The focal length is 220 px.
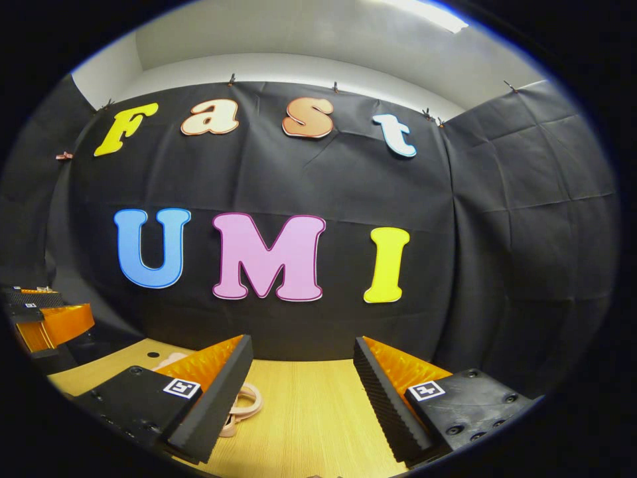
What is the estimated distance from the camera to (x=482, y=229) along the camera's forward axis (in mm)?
706

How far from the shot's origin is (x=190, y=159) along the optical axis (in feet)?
1.932

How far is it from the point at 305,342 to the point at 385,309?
1.085ft

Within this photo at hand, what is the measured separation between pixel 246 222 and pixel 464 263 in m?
0.890

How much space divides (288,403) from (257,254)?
21.25 inches

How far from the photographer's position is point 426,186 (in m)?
0.817

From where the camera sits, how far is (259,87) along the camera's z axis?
0.691 metres

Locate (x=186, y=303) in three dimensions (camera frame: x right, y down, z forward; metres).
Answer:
(-0.443, 0.245, 0.588)

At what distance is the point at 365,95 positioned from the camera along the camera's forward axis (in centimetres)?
87.4

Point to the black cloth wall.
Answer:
(494,219)

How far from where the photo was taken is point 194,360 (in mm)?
84

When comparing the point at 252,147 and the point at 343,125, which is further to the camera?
the point at 343,125

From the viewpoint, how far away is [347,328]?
70.8 centimetres

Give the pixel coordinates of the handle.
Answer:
(246,402)

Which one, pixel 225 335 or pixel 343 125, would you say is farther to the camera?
pixel 343 125

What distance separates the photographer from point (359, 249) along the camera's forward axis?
2.321 ft

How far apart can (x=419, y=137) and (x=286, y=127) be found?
67.7cm

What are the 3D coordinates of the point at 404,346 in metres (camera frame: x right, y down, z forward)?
(0.387, 0.524, 0.764)
